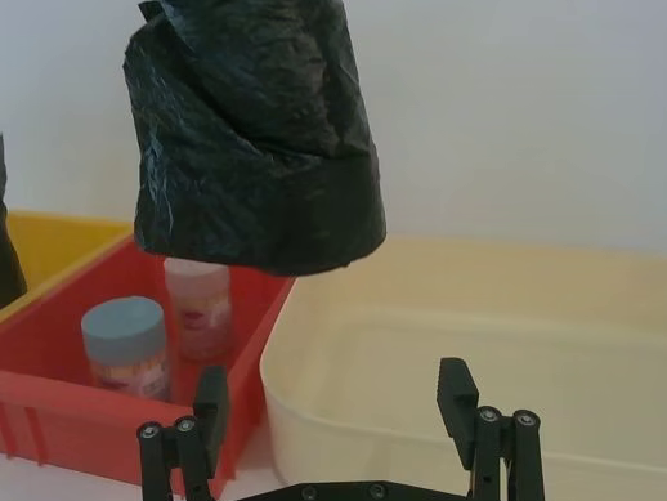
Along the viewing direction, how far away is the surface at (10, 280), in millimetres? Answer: 443 mm
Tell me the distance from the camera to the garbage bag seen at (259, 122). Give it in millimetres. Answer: 116 mm
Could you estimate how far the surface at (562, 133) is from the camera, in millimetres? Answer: 472 mm
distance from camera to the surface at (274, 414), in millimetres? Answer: 267 mm
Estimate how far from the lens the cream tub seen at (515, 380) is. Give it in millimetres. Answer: 404 mm
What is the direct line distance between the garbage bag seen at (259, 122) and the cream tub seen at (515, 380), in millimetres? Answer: 354 mm
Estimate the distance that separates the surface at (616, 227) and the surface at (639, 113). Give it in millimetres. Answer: 105 mm
